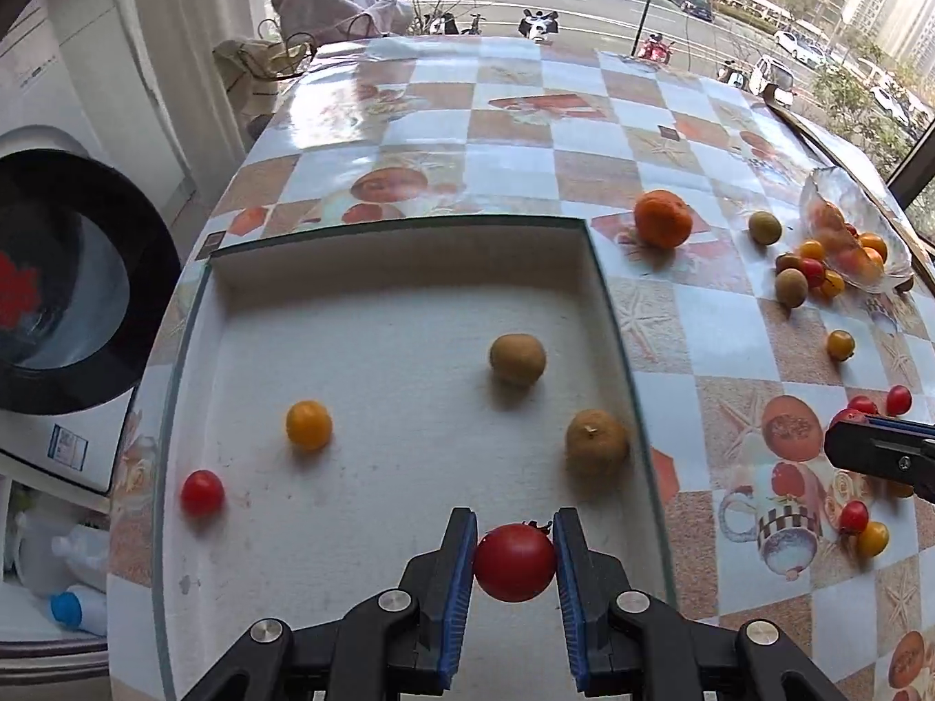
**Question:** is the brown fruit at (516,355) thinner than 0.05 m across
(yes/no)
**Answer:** yes

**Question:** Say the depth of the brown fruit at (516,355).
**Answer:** about 0.183 m

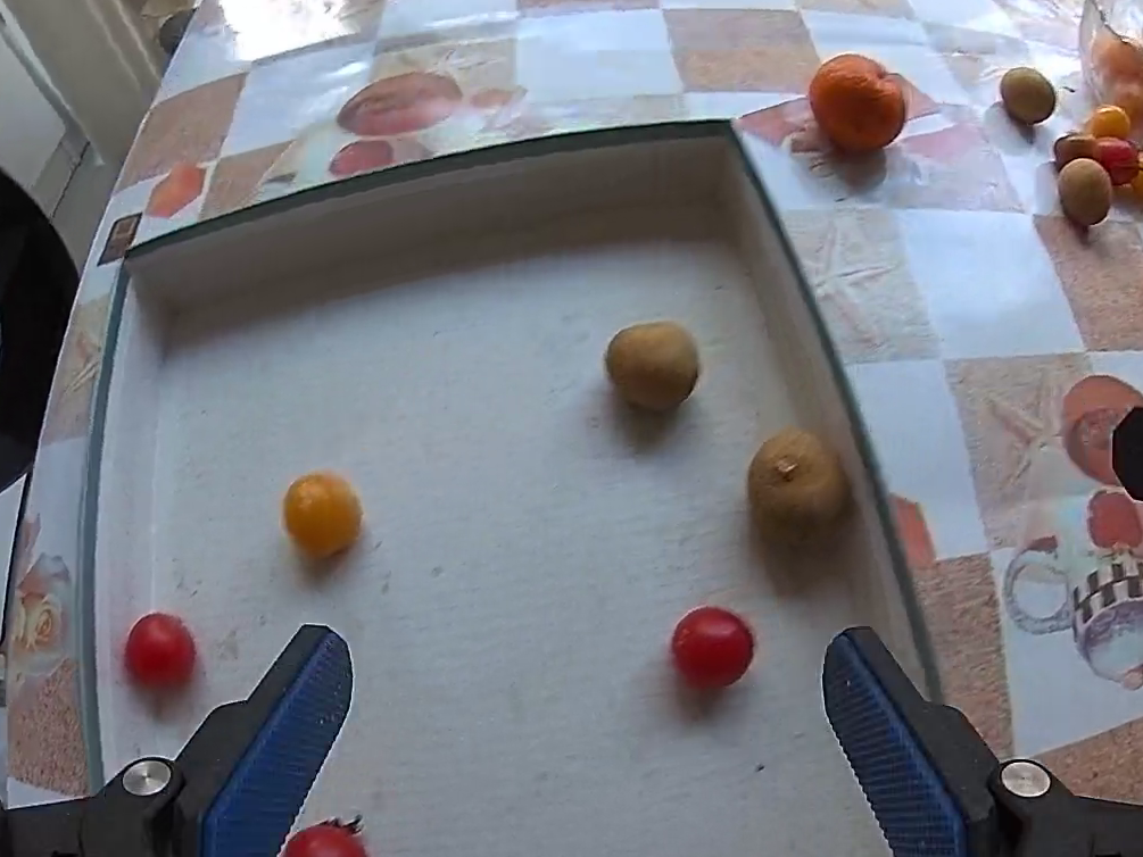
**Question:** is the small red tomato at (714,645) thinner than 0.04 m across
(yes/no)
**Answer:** yes

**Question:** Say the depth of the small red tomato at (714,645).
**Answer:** about 0.158 m

